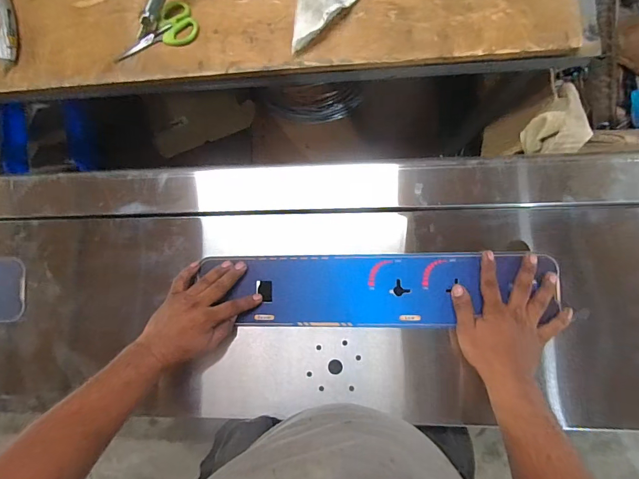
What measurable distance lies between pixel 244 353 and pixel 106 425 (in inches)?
7.38

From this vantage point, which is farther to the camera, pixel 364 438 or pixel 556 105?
pixel 556 105

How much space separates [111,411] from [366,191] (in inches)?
16.46

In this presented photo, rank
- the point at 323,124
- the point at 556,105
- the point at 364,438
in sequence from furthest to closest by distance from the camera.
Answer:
the point at 323,124, the point at 556,105, the point at 364,438

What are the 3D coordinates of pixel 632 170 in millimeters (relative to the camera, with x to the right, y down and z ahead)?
(399, -89, 509)

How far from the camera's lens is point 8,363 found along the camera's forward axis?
575 millimetres

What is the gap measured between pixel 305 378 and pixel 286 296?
0.114 m

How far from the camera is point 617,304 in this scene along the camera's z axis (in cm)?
53.7

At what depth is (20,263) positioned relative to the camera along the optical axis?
1.849ft

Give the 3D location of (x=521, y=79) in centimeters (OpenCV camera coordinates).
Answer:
(38.1, -30.4, 74.4)

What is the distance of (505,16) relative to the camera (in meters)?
0.517

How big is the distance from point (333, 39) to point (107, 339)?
1.755ft

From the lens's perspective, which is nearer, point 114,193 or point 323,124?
point 114,193

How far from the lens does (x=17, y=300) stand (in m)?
0.570

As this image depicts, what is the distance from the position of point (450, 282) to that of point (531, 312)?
102 mm

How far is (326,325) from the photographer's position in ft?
1.780

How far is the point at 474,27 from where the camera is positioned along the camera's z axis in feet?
1.696

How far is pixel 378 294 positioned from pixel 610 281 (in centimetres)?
31.4

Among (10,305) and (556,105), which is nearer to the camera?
(10,305)

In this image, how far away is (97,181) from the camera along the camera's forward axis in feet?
1.790

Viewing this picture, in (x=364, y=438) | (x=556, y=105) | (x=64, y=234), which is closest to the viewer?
(x=364, y=438)

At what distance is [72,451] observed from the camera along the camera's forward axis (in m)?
0.359

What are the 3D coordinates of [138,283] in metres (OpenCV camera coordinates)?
(-0.270, 0.064, 0.563)
